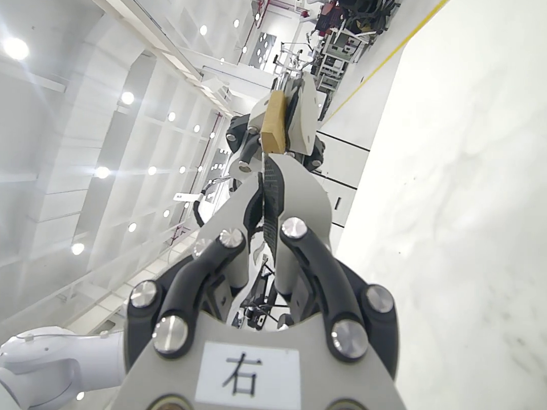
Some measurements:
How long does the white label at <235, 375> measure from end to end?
2.2 cm
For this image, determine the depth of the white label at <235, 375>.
5.1 cm
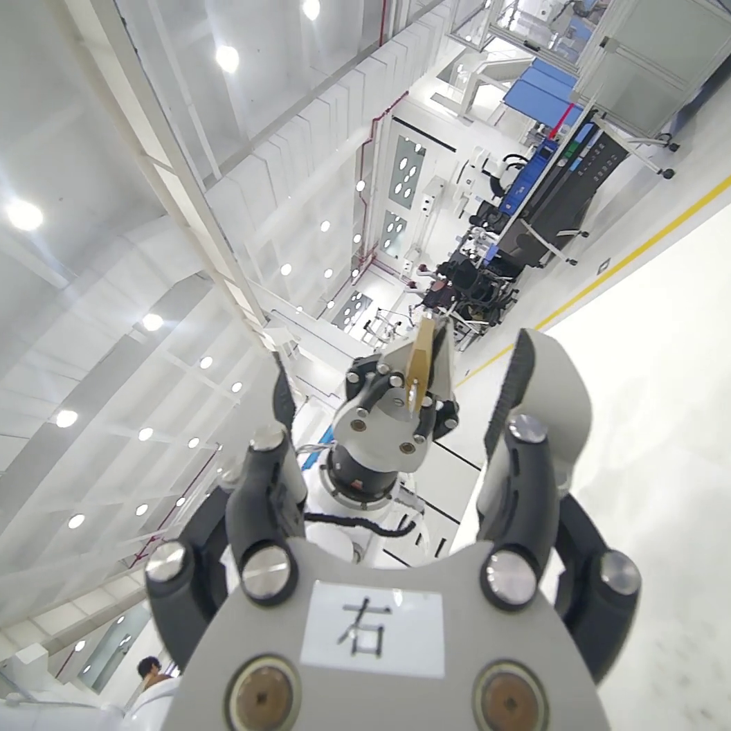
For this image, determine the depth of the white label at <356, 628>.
5.0 cm
